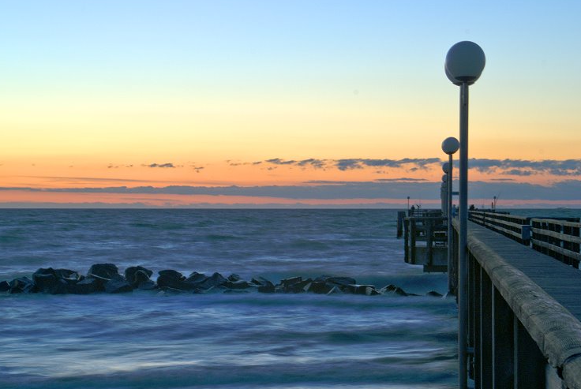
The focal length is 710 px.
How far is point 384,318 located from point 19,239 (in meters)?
59.4

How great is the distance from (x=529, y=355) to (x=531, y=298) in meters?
0.99

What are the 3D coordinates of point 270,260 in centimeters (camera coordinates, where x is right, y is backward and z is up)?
(-160, -5605, -528)

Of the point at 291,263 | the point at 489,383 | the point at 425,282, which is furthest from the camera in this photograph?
the point at 291,263

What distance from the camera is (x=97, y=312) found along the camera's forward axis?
26325mm

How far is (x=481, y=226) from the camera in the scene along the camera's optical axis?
2268 cm

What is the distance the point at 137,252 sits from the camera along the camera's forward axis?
2529 inches

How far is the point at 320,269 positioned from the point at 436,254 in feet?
53.8

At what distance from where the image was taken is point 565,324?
3.90 meters

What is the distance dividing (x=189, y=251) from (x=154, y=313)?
1612 inches

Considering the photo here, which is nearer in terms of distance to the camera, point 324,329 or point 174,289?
point 324,329

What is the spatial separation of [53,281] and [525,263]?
2630cm

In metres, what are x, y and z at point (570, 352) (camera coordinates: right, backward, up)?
(1.33, -3.33, -0.75)

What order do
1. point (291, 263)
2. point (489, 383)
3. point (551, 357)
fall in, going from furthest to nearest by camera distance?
point (291, 263), point (489, 383), point (551, 357)

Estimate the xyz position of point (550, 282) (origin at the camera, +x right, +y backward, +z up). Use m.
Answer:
(2.75, -7.46, -0.93)

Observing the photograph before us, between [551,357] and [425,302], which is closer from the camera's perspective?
[551,357]

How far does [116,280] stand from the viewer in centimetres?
3233

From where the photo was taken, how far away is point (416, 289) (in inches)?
1470

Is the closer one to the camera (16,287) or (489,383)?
(489,383)

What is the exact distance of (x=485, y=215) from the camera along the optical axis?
2501cm

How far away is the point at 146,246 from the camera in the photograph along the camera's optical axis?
7179 centimetres

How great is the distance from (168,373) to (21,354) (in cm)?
505

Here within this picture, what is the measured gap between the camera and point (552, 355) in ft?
11.5
